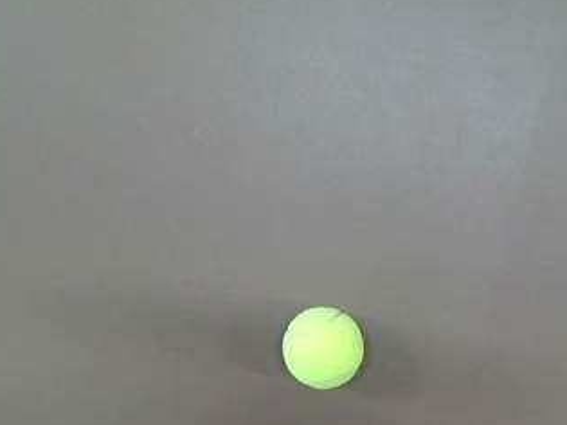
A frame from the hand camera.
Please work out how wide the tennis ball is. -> 6.3 centimetres
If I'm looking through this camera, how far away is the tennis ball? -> 54.6 centimetres, roughly.
